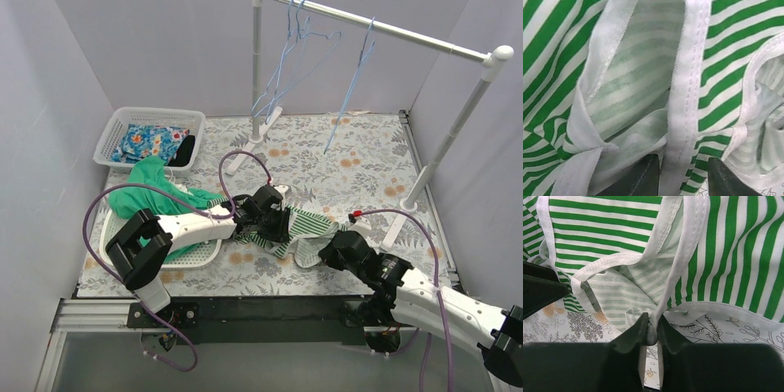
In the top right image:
Is the arm lined up on the white-edged strap located at (680, 74), give or take 24 mm?
Answer: Nope.
How far is the white-edged strap located at (680, 74) from me, looking through this camera (mm)? Number only.
Answer: 116
